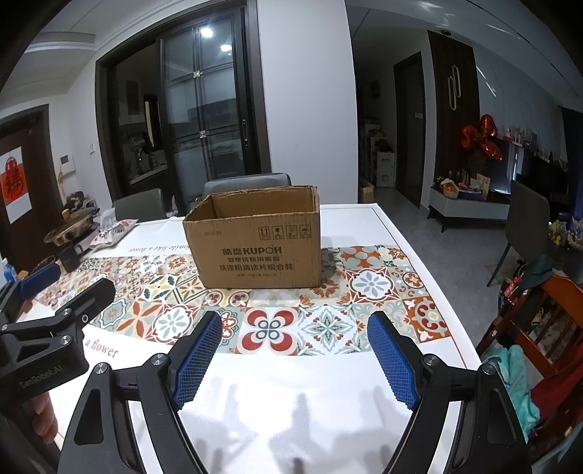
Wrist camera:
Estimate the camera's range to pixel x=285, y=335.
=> 32.0 centimeters
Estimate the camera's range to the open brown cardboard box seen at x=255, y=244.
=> 35.9 centimeters
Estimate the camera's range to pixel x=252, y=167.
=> 151.7 centimeters
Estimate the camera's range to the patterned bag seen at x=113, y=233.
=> 65.6 centimeters
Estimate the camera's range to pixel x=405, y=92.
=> 236.3 centimeters
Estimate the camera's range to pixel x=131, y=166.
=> 222.4 centimeters
